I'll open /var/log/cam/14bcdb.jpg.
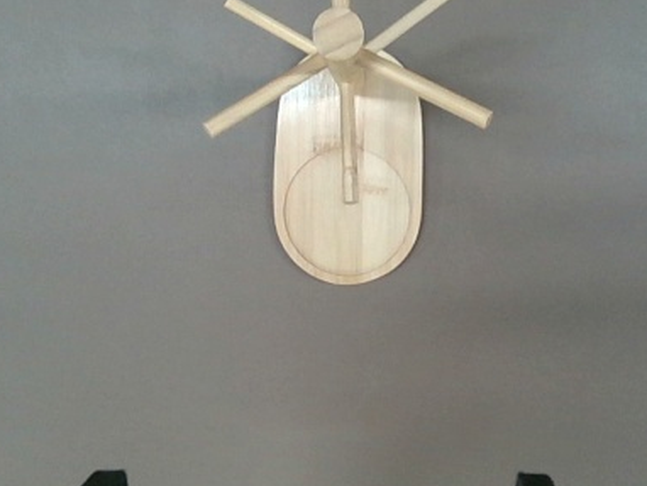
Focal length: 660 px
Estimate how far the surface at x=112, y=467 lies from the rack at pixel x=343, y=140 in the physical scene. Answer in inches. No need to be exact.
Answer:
About 16 in.
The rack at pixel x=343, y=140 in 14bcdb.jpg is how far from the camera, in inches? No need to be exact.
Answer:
About 23 in.
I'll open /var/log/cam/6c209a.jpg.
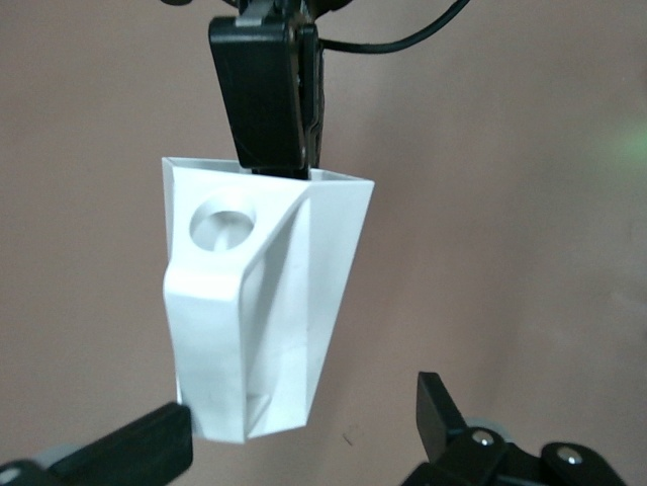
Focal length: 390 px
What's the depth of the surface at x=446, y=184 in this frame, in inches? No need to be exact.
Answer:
About 21 in.
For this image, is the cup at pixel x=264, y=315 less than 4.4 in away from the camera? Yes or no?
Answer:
No.
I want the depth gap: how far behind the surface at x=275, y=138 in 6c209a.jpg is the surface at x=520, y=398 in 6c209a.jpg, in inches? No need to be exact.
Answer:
About 13 in.
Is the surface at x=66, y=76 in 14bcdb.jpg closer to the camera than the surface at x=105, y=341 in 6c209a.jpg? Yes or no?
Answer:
No.
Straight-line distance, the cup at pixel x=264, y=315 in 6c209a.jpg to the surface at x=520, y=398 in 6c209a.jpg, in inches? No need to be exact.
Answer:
About 20 in.
